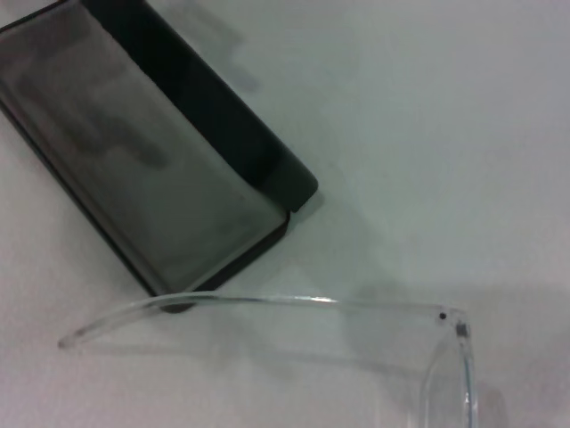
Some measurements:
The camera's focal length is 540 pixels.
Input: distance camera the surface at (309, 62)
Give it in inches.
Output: 12.0 in.
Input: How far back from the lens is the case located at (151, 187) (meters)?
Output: 0.257 m.
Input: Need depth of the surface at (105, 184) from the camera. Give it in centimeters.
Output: 25.4 cm.
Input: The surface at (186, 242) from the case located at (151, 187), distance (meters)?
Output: 0.033 m.
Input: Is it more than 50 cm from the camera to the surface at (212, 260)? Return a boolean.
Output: False
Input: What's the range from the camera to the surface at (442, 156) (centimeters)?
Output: 29.0 cm.
